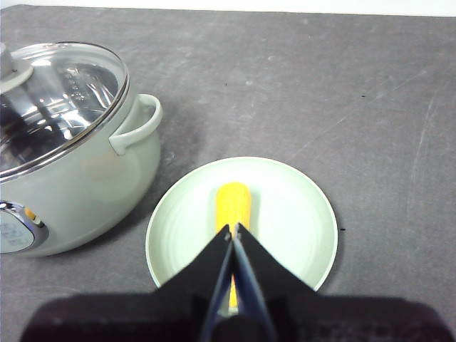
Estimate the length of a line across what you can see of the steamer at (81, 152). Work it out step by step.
Physical span ~ 25.2 cm
Edge pixels: (81, 42), (81, 245)
Span in pixels = 245 - 42 = 203 px
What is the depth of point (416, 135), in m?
0.428
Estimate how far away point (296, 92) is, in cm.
52.0
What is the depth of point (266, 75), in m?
0.563
